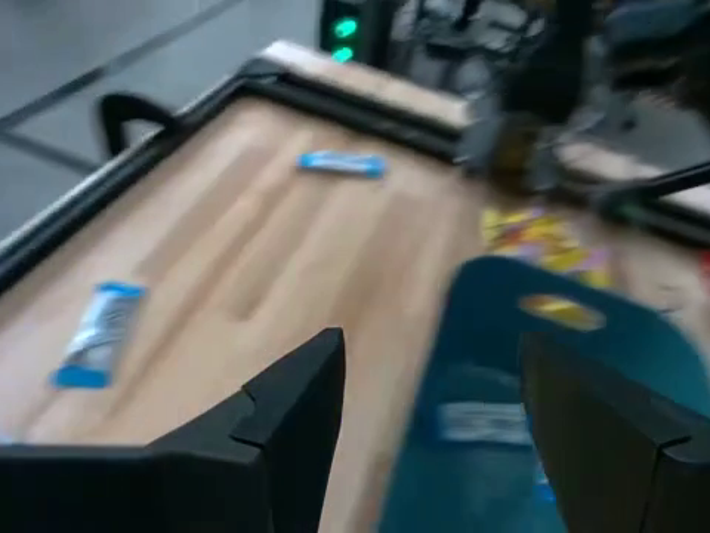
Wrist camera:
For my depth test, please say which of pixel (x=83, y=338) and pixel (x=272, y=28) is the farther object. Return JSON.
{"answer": "pixel (x=272, y=28)"}
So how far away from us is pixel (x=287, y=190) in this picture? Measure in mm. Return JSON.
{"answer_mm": 544}
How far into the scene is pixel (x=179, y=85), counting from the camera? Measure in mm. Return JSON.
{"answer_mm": 2325}
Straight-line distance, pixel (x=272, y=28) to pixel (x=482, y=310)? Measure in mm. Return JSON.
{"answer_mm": 2992}
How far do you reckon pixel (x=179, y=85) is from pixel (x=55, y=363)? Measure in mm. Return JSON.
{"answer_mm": 2245}
